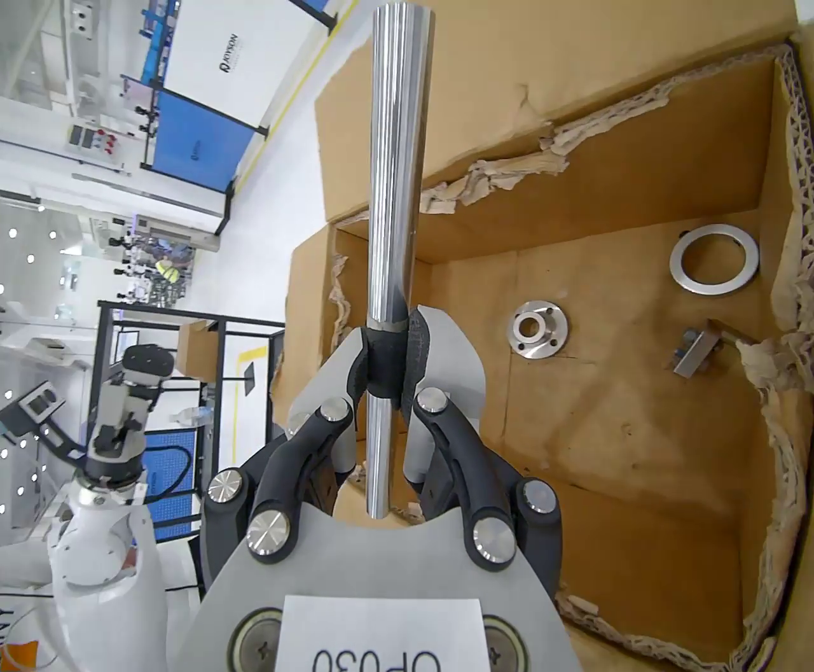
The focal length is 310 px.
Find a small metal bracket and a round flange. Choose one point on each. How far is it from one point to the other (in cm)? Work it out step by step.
Small metal bracket: pixel (696, 350), depth ≈ 19.3 cm
Round flange: pixel (536, 329), depth ≈ 29.0 cm
Difference across the image ≈ 7.3 cm
Depth difference = 29.0 − 19.3 = 9.7 cm
Total distance = √(difference across the image² + depth difference²) = √(7.3² + 9.7²) = 12.1 cm
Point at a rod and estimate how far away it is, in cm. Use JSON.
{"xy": [398, 159], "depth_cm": 8.3}
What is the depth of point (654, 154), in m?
0.147
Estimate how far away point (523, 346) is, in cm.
29.5
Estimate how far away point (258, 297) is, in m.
2.915
